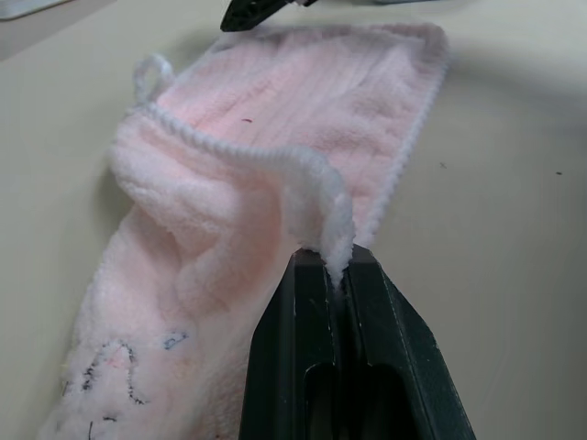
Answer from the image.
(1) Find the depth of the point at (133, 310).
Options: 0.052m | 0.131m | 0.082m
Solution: 0.131m
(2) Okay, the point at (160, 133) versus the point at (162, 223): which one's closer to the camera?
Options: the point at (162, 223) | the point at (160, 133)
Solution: the point at (162, 223)
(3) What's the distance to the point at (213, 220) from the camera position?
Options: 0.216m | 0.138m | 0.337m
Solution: 0.138m
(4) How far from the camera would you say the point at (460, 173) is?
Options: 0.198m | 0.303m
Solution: 0.198m
